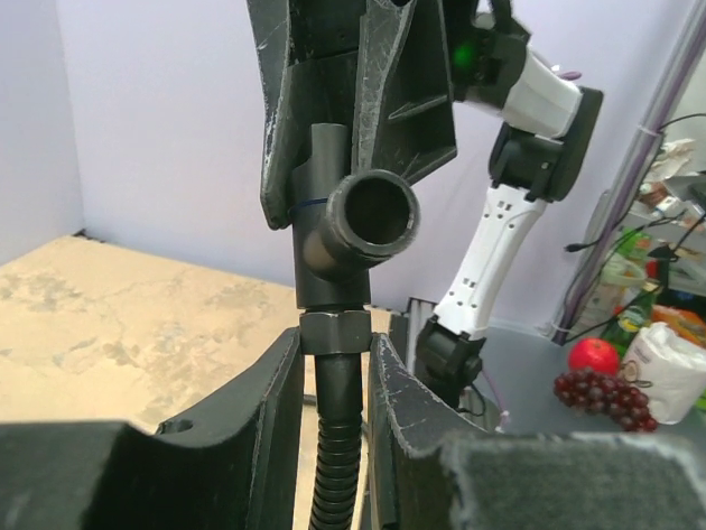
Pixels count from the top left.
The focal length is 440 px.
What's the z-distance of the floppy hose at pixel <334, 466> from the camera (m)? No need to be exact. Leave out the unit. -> 0.13
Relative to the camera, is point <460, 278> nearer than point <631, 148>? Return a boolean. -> true
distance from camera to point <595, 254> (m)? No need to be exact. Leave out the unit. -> 0.78
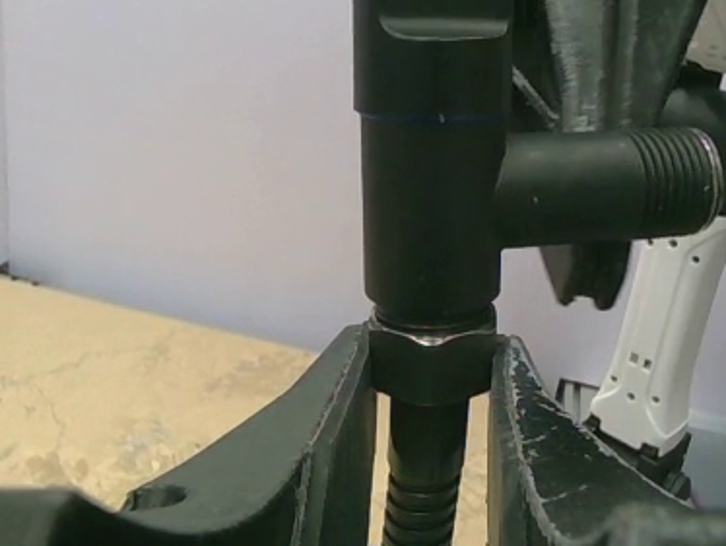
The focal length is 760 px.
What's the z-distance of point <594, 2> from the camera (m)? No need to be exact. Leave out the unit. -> 0.15
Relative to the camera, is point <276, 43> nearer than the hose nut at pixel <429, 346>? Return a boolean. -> false
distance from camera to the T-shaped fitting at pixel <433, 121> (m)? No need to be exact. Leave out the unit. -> 0.12
